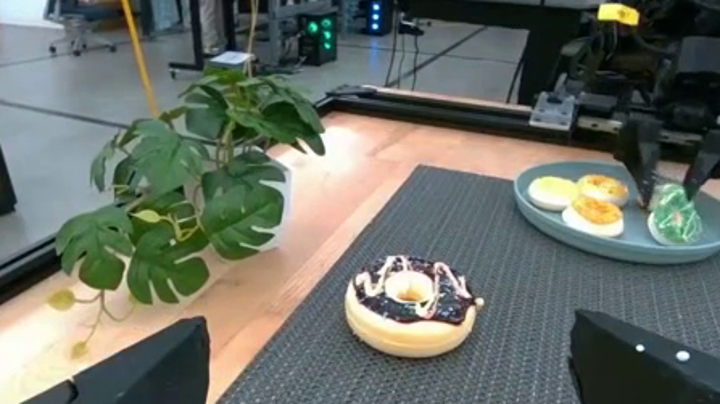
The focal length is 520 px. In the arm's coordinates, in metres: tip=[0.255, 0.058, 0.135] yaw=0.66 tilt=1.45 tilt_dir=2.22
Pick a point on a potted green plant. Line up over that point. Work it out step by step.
Potted green plant: at (195, 182)
Going straight down, the gripper lands: below the image
Error right in the image ≈ -0.103 m
Error up in the image ≈ 0.239 m
Image right, in the arm's axes = (cos(yaw), sin(yaw)) = (cos(0.66), sin(0.66)) = (0.790, 0.613)
Image up, in the arm's axes = (-sin(yaw), cos(yaw)) = (-0.613, 0.790)
Move = error right · image right + error up · image up = -0.103 · (0.790, 0.613) + 0.239 · (-0.613, 0.790) = (-0.228, 0.126) m
Goal = tip + move = (0.255, 0.058) + (-0.228, 0.126) = (0.027, 0.184) m
Distance to move = √((-0.228)² + 0.126²) = 0.260 m
Already lined up (within 0.02 m)? 0.260 ≥ 0.02, so no
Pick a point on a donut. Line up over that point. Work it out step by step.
Donut: at (414, 305)
Going straight down, the gripper lands: below the image
Error right in the image ≈ 0.041 m
Error up in the image ≈ 0.176 m
Image right, in the arm's axes = (cos(yaw), sin(yaw)) = (cos(0.66), sin(0.66)) = (0.790, 0.613)
Image up, in the arm's axes = (-sin(yaw), cos(yaw)) = (-0.613, 0.790)
Move = error right · image right + error up · image up = 0.041 · (0.790, 0.613) + 0.176 · (-0.613, 0.790) = (-0.075, 0.164) m
Goal = tip + move = (0.255, 0.058) + (-0.075, 0.164) = (0.180, 0.222) m
Distance to move = √((-0.075)² + 0.164²) = 0.180 m
Already lined up (within 0.02 m)? 0.180 ≥ 0.02, so no
